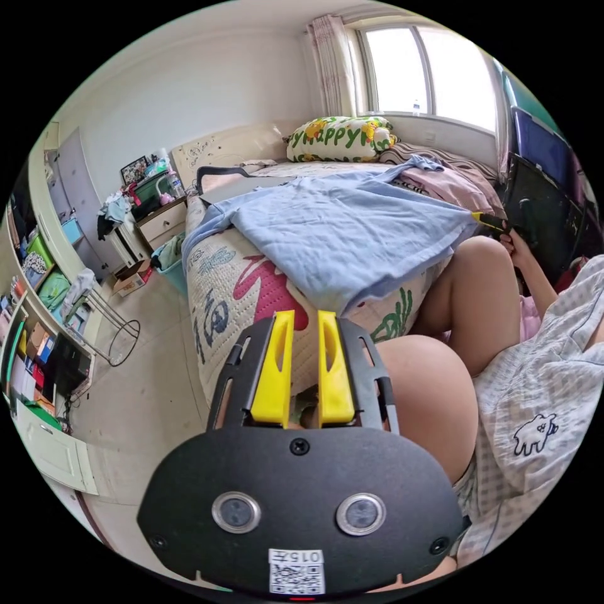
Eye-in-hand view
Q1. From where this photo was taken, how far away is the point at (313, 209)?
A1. about 35.0 centimetres

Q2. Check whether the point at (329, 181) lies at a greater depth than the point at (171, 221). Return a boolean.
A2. false

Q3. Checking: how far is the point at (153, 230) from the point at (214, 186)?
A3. about 67.6 centimetres

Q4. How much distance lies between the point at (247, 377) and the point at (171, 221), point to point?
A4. about 178.3 centimetres

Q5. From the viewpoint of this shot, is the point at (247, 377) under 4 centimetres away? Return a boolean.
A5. false

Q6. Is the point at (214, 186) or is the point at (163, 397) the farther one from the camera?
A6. the point at (214, 186)

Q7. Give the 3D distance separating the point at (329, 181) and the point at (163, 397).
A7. about 111.0 centimetres

